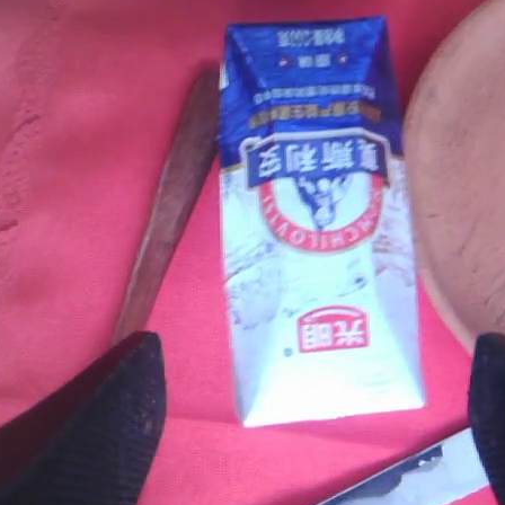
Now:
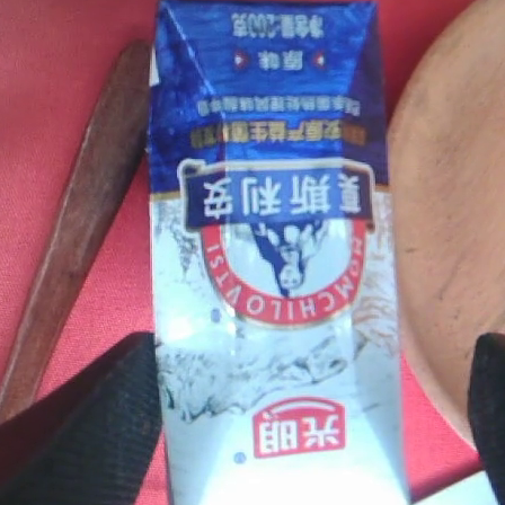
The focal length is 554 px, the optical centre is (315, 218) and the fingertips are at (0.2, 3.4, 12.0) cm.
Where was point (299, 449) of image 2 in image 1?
[332, 346]
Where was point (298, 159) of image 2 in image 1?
[328, 130]
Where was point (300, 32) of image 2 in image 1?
[327, 40]
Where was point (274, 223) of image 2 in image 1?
[311, 177]
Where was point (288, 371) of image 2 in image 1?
[323, 286]
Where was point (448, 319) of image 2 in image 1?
[467, 272]
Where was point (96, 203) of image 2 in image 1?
[182, 190]
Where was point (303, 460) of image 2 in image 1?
[336, 355]
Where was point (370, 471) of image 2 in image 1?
[388, 366]
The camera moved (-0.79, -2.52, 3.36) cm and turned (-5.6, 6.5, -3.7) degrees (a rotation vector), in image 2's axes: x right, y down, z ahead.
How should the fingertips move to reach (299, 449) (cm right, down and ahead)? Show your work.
Match in image 1: (332, 346)
Lens distortion: small
With the camera's turn undone = (332, 346) rotated by (5.6, -6.5, 3.7) degrees = (263, 289)
Disparity in y = 289 − 449 = -160 px
Pixels from centre = 289 − 218 = 71 px
Depth = (focal length × move down − pixels from centre × move ahead) / disparity = (554 × (-2.52) − 71 × 3.36) / (-160) = (-1396.08 − 238.56) / (-160) = -1634.64 / (-160) = 10.2 cm
Right of the camera = (x − centre x) × depth / focal length = (299 − 315) × 10.2 / 554 = -0.3 cm
Down from the camera = (y − centre y) × depth / focal length = (449 − 218) × 10.2 / 554 = 4.3 cm
From the fingertips = (right, down, depth) − fingertips = (-0.3, 4.3, 10.2) − (0.2, 3.4, 12.0) = (-0.5, 0.9, -1.8) cm
Between the fingers? yes
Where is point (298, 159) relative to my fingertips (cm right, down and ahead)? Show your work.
Match in image 1: (328, 130)
Lens distortion: small
With the camera's turn undone = (328, 130) rotated by (5.6, -6.5, 3.7) degrees = (272, 72)
Disparity in y = 72 − 159 = -87 px
Pixels from centre = 72 − 218 = -146 px
Depth = (focal length × move down − pixels from centre × move ahead) / disparity = (554 × (-2.52) − (-146) × 3.36) / (-87) = (-1396.08 − (-490.56)) / (-87) = -905.52 / (-87) = 10.4 cm
Right of the camera = (x − centre x) × depth / focal length = (298 − 315) × 10.4 / 554 = -0.3 cm
Down from the camera = (y − centre y) × depth / focal length = (159 − 218) × 10.4 / 554 = -1.1 cm
From the fingertips = (right, down, depth) − fingertips = (-0.3, -1.1, 10.4) − (0.2, 3.4, 12.0) = (-0.5, -4.5, -1.6) cm
Between the fingers? no
